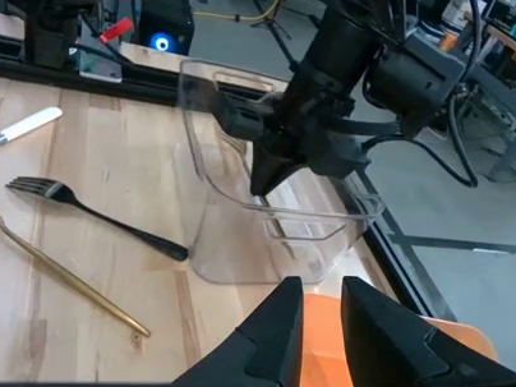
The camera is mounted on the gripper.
Test item: indicate whether the black fork near (51, 189) is located left or right of the gripper. Answer: I'm going with left.
Tell me whether the jaws would still fall short of the black fork near (51, 189) once pushed 0.14 metres along their axis. Reply YES or NO. Answer: YES
